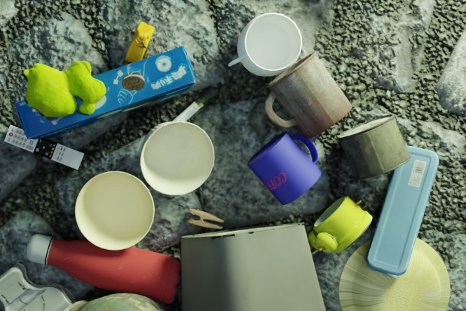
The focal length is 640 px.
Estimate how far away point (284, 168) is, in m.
0.969
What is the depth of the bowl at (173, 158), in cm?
99.2
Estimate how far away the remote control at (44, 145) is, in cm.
101.8
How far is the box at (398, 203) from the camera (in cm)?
102.5
